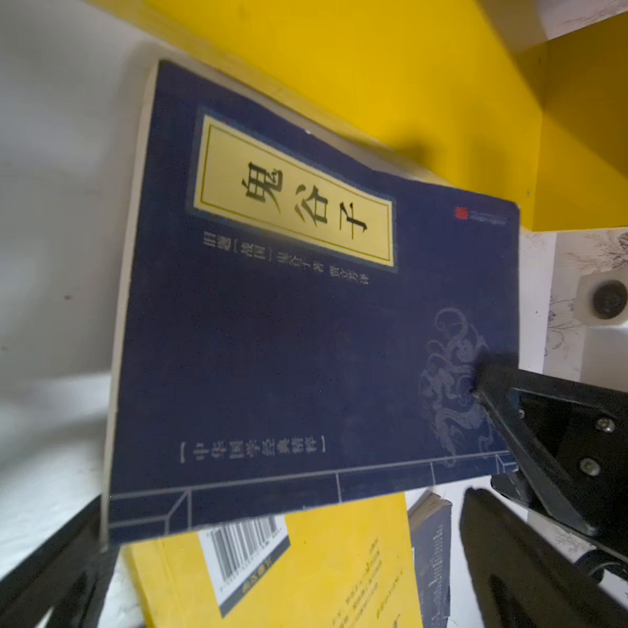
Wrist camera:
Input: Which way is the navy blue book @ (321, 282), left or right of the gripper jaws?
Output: right
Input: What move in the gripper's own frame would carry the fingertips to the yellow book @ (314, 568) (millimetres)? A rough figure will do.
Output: 10 to the right, 78 down, 30 forward
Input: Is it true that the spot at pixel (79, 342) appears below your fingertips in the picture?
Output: no
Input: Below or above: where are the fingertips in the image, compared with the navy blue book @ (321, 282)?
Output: below
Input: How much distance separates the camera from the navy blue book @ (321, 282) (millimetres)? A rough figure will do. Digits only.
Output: 136
